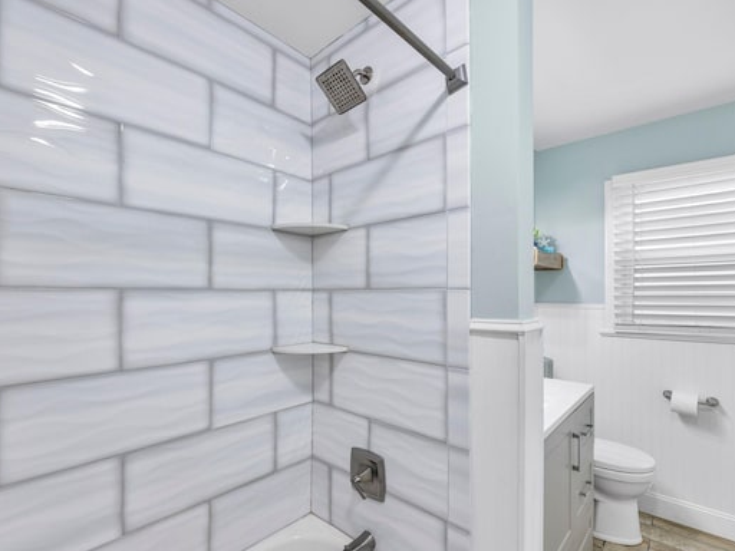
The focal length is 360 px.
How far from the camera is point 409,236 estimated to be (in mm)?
1085

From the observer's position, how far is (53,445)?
78 cm

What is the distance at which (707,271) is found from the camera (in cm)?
212

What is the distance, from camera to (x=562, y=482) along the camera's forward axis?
1.37 metres

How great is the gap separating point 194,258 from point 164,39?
0.61 m

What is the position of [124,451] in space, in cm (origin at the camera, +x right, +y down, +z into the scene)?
(-62, 45, 88)

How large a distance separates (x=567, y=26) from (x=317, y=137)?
112 cm

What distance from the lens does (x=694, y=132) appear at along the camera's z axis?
2.20 metres

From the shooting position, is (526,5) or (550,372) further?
(550,372)

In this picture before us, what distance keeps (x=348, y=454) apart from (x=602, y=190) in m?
2.37

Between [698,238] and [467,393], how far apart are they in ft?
6.88

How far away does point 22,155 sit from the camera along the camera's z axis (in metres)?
0.76

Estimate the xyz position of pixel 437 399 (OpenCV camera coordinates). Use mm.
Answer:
(194, 352, 1019)

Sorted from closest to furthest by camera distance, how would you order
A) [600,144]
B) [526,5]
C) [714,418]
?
[526,5], [714,418], [600,144]

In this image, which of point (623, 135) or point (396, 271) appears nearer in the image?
point (396, 271)

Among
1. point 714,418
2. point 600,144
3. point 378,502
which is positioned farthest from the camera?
point 600,144

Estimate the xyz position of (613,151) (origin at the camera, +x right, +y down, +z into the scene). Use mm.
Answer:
(1609, -811, 2450)

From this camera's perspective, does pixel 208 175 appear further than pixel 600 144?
No

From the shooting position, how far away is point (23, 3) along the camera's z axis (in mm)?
774

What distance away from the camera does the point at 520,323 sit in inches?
35.2

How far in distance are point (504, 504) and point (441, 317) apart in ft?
1.60

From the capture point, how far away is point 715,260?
2100 millimetres

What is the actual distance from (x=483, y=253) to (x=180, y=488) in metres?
1.06
